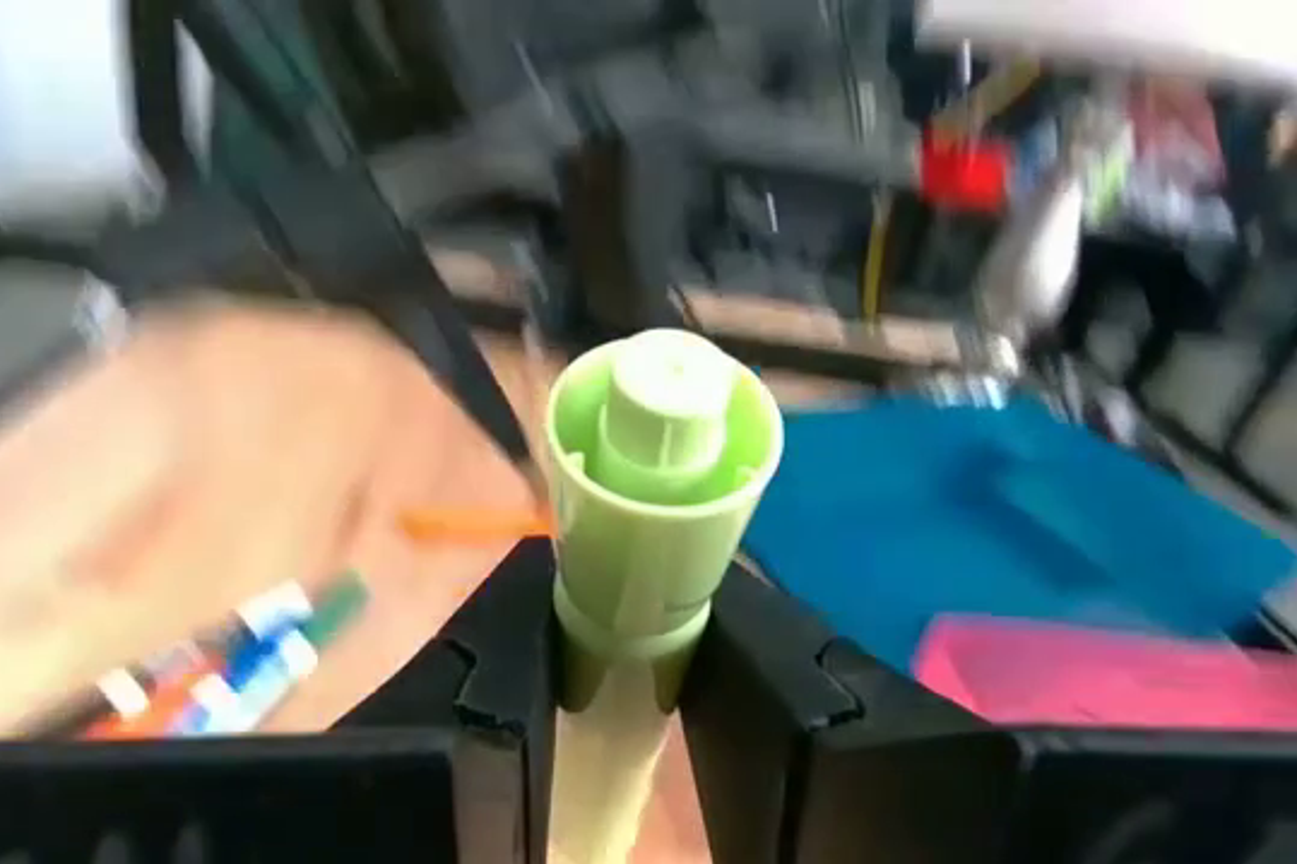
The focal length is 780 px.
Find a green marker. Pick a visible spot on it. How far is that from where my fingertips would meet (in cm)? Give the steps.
Where the fingertips would meet: at (620, 565), depth ≈ 10.9 cm
Green marker: at (665, 436), depth ≈ 6.3 cm
Ahead = object depth − fingertip depth = 6.3 − 10.9 = -4.6 cm
Right of the fingertips ≈ -0.1 cm
Down from the fingertips ≈ -1.8 cm
Distance = √(ahead² + right² + down²) = √((-4.6)² + (-0.1)² + (-1.8)²) = 4.9 cm
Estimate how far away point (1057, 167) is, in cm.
51.6
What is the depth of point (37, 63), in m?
2.45
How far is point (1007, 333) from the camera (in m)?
0.56
